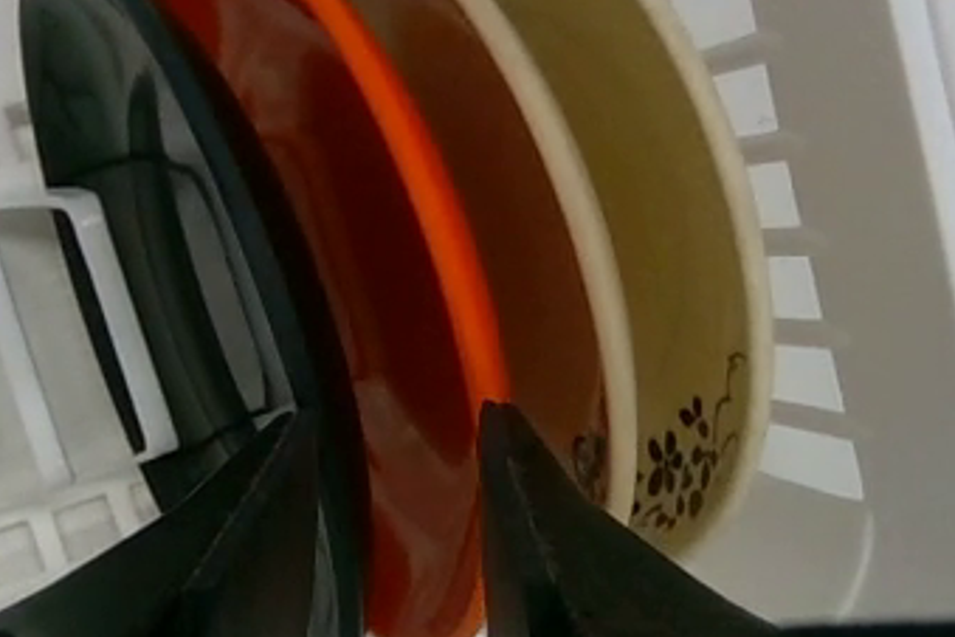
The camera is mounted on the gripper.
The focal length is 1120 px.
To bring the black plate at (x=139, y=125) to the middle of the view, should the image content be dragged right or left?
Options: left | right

right

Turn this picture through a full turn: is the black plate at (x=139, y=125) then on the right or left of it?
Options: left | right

left

